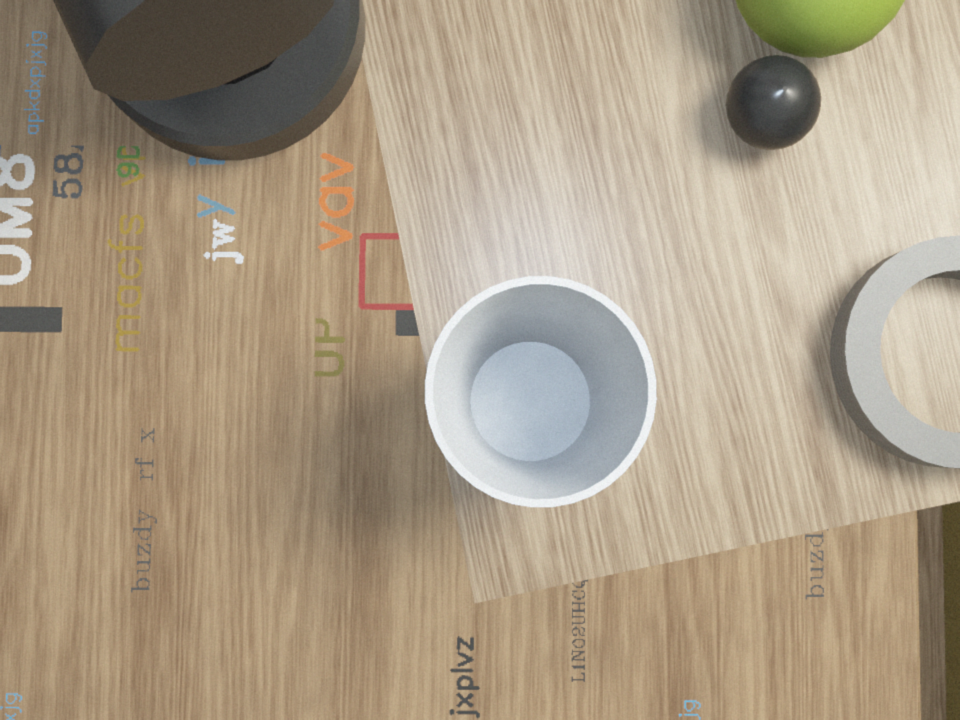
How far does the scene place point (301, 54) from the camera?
0.537 meters

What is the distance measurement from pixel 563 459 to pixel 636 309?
3.35 inches

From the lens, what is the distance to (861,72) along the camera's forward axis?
0.571m

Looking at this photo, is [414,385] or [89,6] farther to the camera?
[414,385]

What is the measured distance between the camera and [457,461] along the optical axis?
45.0 centimetres

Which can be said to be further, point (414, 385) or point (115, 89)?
point (414, 385)

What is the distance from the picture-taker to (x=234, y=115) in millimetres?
535

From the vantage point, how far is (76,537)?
0.556m

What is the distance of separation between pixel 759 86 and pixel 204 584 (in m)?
0.350

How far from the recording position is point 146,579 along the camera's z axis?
555 millimetres

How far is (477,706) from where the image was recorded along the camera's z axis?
55.0 cm

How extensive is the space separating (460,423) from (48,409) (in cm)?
20.7

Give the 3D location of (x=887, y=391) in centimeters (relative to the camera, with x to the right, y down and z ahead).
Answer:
(18.9, 1.5, 53.6)

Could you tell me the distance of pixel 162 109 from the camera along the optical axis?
536 mm

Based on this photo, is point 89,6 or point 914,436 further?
point 914,436

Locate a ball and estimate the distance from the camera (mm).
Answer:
(773, 102), 527 mm

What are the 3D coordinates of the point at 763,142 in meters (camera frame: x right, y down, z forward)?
(0.133, -0.102, 0.541)

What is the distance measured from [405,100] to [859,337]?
246 millimetres
